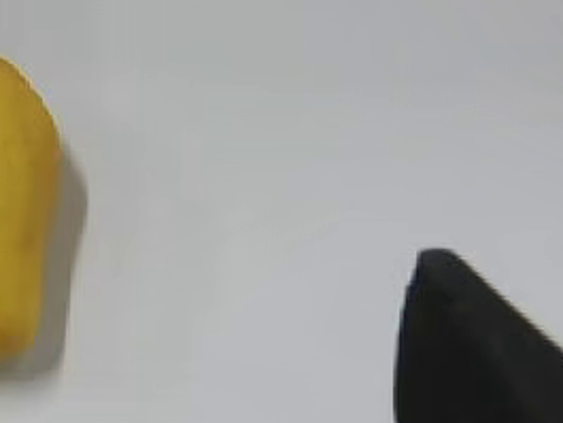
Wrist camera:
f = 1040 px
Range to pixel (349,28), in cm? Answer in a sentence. Looking through the camera, pixel (349,28) is about 43.7 centimetres away.
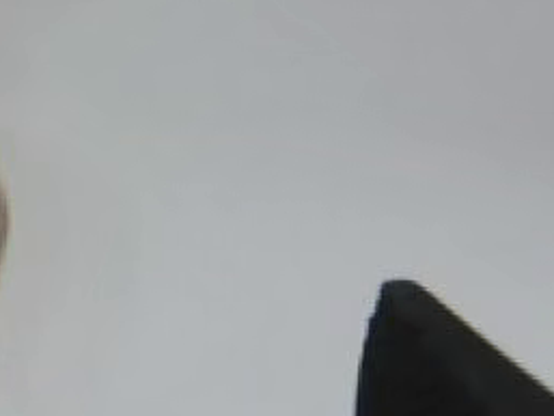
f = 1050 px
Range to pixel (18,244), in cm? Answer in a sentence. Looking through the camera, pixel (18,244) is about 37.2 centimetres away.
